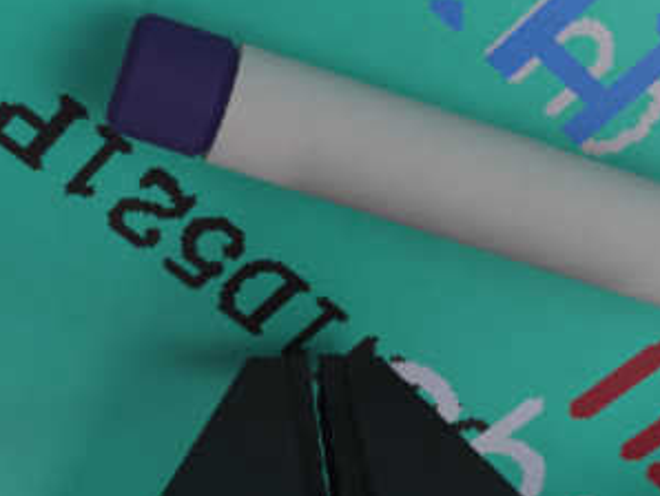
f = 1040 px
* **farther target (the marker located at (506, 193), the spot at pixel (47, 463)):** the spot at pixel (47, 463)
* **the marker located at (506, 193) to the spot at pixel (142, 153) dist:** 0.034 meters
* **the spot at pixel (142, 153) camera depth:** 0.099 meters
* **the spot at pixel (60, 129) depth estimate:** 0.097 meters
